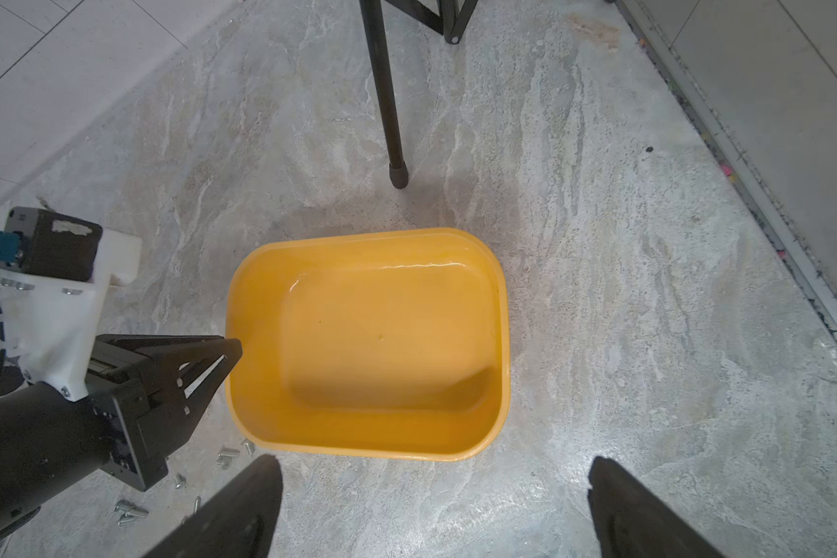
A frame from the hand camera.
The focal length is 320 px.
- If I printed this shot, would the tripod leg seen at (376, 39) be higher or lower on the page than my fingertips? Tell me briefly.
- The tripod leg seen at (376, 39) is higher in the shot.
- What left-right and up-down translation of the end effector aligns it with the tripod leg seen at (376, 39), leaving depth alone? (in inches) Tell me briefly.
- Shift 1.6in left and 5.0in up.
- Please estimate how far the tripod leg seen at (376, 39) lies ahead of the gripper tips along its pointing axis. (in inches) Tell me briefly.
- I'd say 7.7in.
